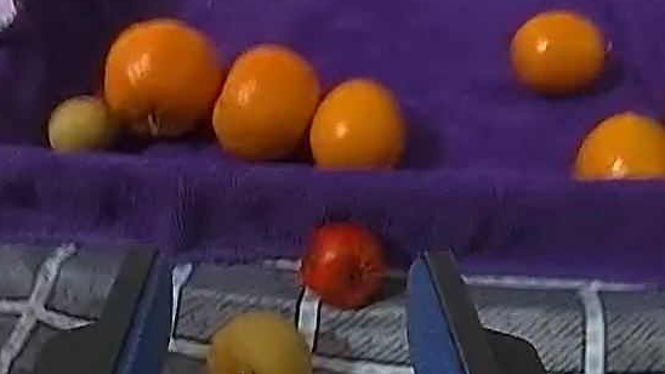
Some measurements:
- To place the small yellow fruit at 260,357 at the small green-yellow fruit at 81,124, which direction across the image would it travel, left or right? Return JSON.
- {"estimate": "left"}
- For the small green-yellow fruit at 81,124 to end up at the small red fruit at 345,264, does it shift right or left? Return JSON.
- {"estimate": "right"}
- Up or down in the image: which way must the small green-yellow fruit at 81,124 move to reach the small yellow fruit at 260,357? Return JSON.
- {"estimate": "down"}
